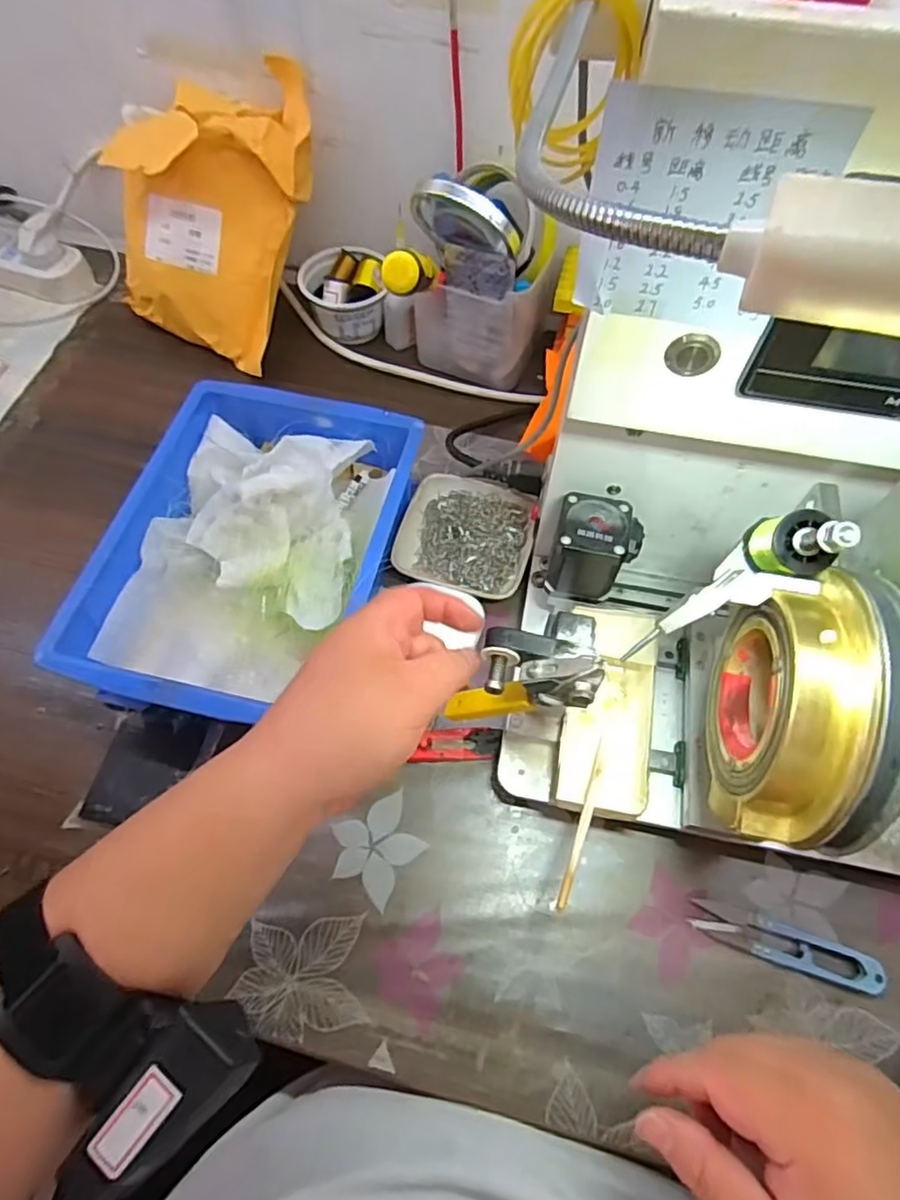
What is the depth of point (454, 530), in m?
0.477
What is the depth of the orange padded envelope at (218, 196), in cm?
52.7
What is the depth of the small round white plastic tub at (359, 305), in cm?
59.3
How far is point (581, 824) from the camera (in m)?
0.358
